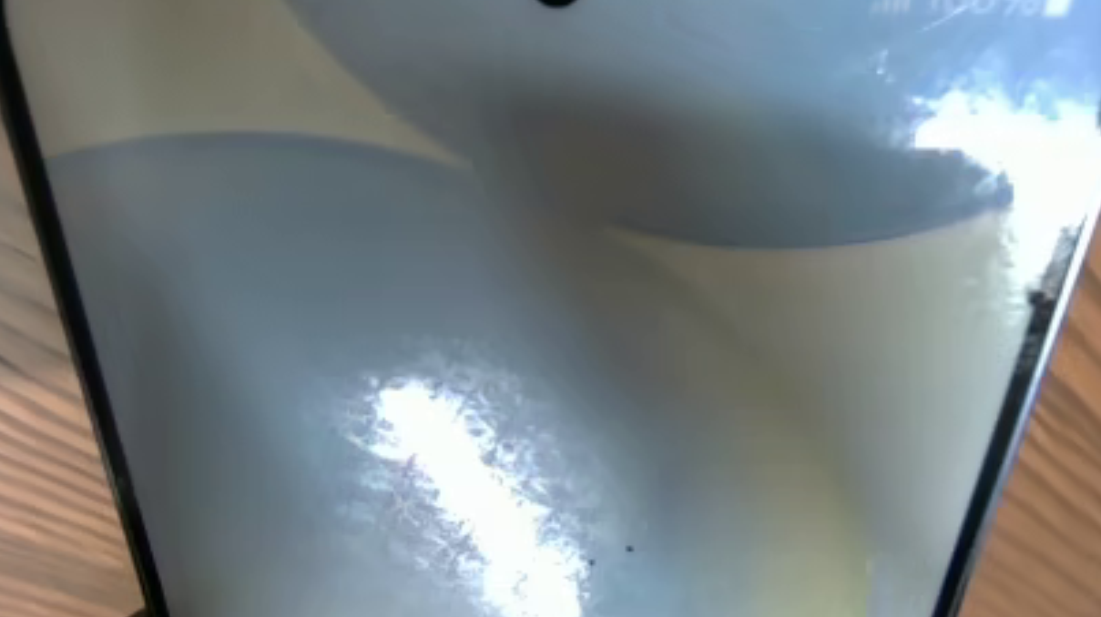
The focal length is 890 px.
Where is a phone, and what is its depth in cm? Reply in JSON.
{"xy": [569, 181], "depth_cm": 6.3}
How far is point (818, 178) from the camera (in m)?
0.06
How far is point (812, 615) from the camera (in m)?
0.08
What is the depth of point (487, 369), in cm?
7.1
